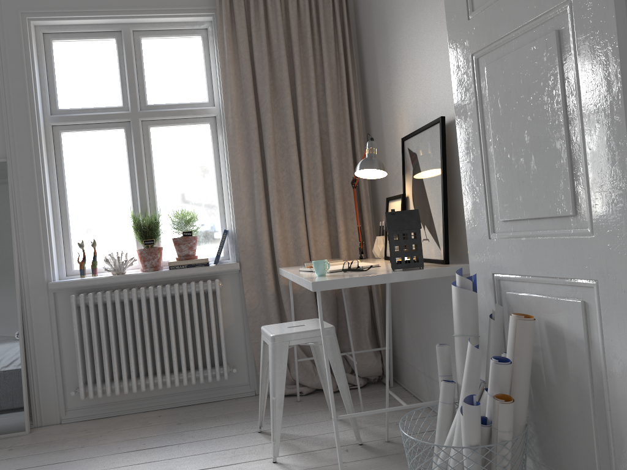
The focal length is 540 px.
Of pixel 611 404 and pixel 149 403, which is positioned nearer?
pixel 611 404

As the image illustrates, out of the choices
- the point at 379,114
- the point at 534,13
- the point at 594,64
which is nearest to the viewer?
the point at 594,64

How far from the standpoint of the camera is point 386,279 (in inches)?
82.2

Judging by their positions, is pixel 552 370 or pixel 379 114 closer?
pixel 552 370

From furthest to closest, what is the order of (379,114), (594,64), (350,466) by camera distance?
(379,114), (350,466), (594,64)

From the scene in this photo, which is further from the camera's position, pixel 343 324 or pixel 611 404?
pixel 343 324

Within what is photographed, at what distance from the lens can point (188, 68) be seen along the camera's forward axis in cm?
344

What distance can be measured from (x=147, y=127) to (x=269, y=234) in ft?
3.32

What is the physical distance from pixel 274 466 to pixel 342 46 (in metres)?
2.42

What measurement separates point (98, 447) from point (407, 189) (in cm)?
199

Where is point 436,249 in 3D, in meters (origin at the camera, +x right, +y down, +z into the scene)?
(0.53, 0.07, 2.35)

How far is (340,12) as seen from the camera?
343 centimetres

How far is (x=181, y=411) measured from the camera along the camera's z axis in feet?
10.3

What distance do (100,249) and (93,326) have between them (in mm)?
499

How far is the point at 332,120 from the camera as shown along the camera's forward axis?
3309 mm

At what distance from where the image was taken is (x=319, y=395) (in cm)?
321

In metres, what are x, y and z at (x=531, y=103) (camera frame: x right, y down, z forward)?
(0.62, -0.37, 1.54)

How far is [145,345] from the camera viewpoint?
10.7ft

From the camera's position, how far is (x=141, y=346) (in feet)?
10.3

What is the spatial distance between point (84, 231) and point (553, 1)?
111 inches

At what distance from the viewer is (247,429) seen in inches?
108

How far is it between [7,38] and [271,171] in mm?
1691

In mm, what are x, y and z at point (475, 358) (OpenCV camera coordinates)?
(445, 346, 1491)
